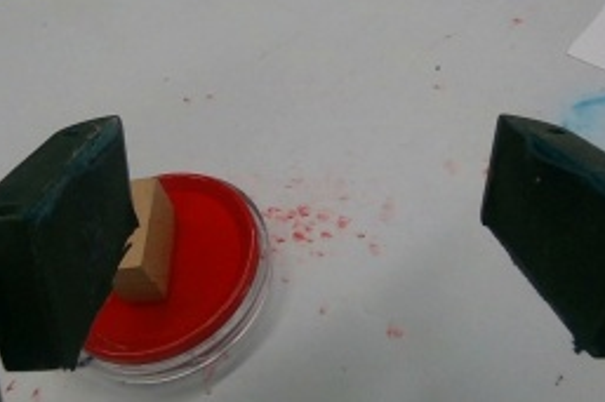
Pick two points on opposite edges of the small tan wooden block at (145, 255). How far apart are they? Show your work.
Real size ≈ 3.9 cm
Edge pixels: (137, 302), (159, 185)
Apparent size = √((159 − 137)² + (302 − 185)²) = 119 px
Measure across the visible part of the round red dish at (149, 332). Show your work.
Real size ≈ 6.9 cm
Edge pixels: (146, 362), (227, 185)
Apparent size = √((227 − 146)² + (362 − 185)²) = 195 px
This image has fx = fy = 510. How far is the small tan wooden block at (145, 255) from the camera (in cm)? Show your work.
Depth = focal length × real size / apparent size = 510 × 3.9 / 119 = 16.7 cm
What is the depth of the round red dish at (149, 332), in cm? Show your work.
Depth = focal length × real size / apparent size = 510 × 6.9 / 195 = 18.0 cm
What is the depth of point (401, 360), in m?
0.16
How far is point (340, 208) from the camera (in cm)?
19.9
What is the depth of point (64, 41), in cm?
31.7
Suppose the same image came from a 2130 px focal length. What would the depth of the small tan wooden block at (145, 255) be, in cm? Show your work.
Depth = focal length × real size / apparent size = 2130 × 3.9 / 119 = 69.8 cm
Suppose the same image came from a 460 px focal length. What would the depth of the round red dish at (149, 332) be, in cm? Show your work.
Depth = focal length × real size / apparent size = 460 × 6.9 / 195 = 16.3 cm
